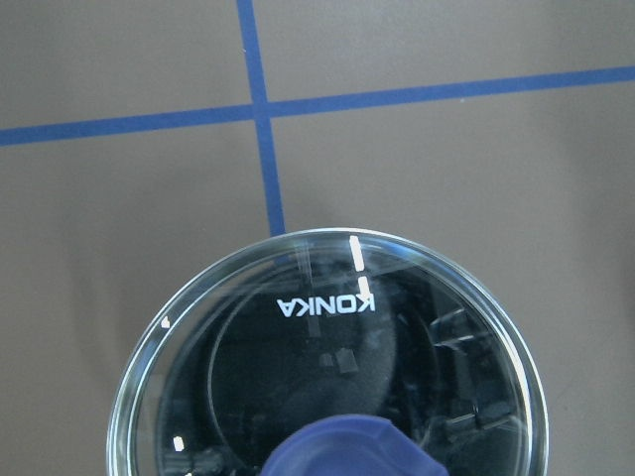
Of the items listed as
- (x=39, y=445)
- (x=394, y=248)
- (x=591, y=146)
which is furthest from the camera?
(x=591, y=146)

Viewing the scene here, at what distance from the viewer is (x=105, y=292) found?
0.950 feet

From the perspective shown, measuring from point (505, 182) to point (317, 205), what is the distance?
0.427ft

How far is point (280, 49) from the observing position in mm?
299

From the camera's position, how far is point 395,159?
1.007 feet

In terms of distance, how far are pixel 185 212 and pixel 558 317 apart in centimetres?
26.2

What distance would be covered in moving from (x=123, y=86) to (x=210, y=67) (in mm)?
56

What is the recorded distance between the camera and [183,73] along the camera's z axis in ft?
0.963

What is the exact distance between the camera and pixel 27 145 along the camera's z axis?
28.5cm

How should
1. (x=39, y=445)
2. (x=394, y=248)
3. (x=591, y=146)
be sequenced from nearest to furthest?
1. (x=394, y=248)
2. (x=39, y=445)
3. (x=591, y=146)

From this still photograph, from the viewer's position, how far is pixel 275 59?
0.299m

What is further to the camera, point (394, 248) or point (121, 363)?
point (121, 363)

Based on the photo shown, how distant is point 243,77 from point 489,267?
0.677ft

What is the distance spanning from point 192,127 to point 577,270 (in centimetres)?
27.8

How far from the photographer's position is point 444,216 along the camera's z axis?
1.018 feet

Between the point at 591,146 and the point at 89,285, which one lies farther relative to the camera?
the point at 591,146

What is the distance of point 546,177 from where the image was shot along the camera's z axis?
0.317 m

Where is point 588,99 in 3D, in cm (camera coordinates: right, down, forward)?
(18.9, -9.8, 32.0)

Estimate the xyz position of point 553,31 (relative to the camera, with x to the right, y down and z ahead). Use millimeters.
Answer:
(163, -144, 317)

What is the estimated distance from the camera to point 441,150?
31.0cm

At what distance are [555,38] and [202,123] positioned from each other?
247 mm

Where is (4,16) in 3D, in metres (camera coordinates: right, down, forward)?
(-0.194, -0.139, 0.283)

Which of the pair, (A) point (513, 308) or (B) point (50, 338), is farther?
(A) point (513, 308)
